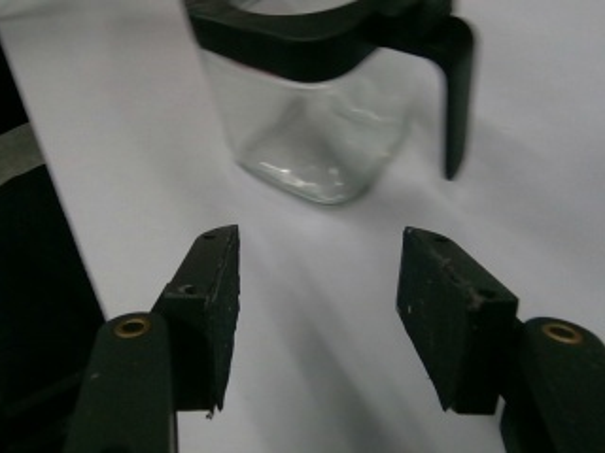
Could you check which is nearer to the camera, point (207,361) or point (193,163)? Point (207,361) is closer to the camera.
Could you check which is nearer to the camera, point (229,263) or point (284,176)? Point (229,263) is closer to the camera.
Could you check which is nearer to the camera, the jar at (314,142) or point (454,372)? Point (454,372) is closer to the camera.
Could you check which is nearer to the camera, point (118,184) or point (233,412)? Point (233,412) is closer to the camera.
